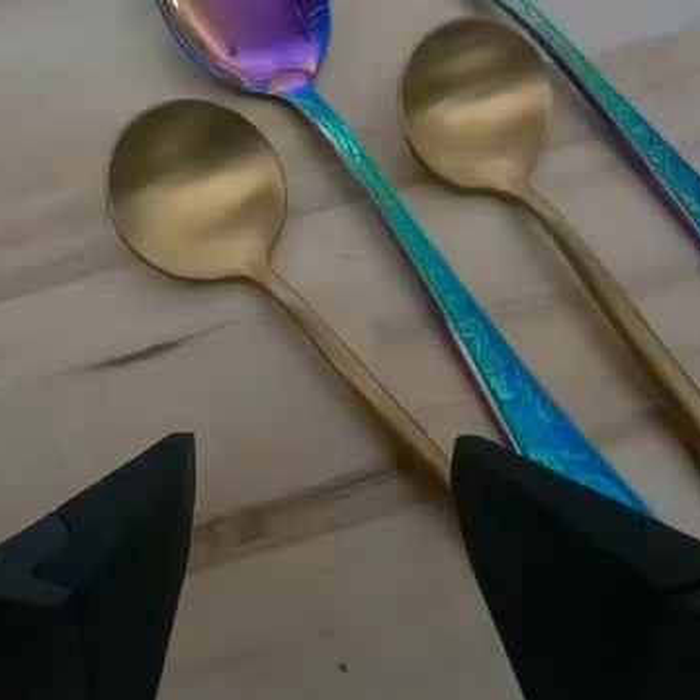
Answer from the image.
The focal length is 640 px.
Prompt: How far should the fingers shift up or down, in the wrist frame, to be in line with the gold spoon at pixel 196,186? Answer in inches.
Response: up 1.7

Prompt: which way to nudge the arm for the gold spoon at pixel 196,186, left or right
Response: left

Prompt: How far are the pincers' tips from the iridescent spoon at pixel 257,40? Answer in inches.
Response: 4.0

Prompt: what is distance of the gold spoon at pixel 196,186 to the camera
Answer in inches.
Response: 5.2

